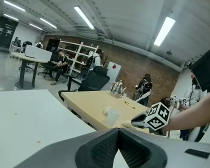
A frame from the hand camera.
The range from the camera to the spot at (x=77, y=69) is 4.05 m.
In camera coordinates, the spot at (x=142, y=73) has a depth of 3.23 m.
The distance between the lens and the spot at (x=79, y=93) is 0.65 m.
